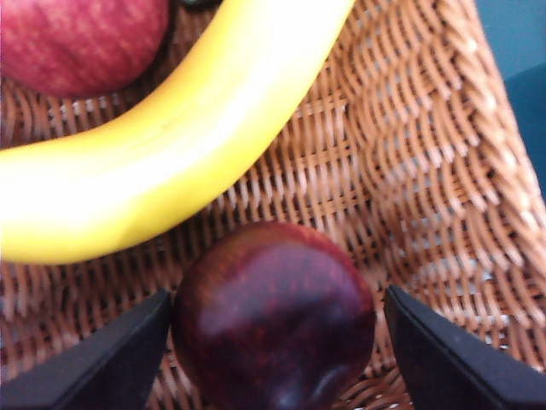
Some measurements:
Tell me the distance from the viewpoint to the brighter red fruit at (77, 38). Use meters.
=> around 0.114m
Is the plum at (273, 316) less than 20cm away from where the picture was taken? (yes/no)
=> yes
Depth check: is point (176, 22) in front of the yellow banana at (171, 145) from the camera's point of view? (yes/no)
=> no
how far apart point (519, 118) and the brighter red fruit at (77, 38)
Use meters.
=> around 0.197m
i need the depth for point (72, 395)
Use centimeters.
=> around 7.4cm
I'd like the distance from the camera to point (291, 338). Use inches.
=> around 3.9in
